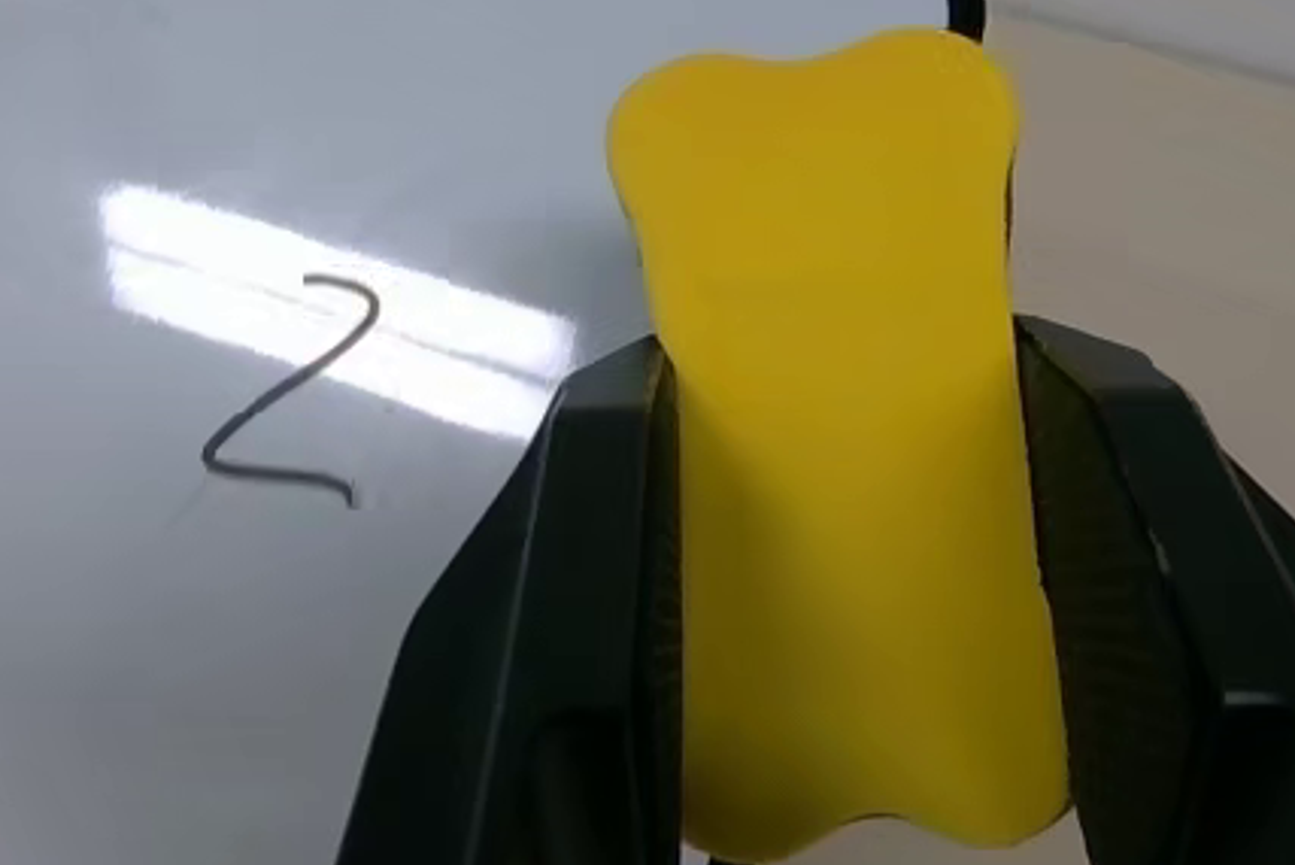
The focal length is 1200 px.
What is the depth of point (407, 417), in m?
0.156
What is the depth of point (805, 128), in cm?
10.4
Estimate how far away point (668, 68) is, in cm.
10.9
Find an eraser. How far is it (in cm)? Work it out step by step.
Position in the image: (838, 450)
Opposite edges: (807, 59), (865, 818)
Apparent span = √((865 - 807)² + (818 - 59)²) = 761 px
Physical span ≈ 6.2 cm
Depth = focal length × physical span / apparent span = 1200 × 6.2 / 761 = 9.8 cm
